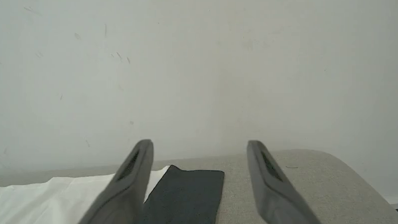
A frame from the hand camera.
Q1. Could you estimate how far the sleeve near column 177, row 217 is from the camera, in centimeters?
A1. 34 centimeters.

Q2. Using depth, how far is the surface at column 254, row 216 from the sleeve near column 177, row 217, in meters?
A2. 0.10 meters.

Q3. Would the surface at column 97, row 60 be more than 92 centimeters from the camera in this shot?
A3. No.

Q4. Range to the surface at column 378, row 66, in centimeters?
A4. 55 centimeters.

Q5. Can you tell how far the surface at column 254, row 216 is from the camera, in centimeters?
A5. 33 centimeters.

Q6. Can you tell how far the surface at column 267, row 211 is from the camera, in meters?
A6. 0.09 meters.

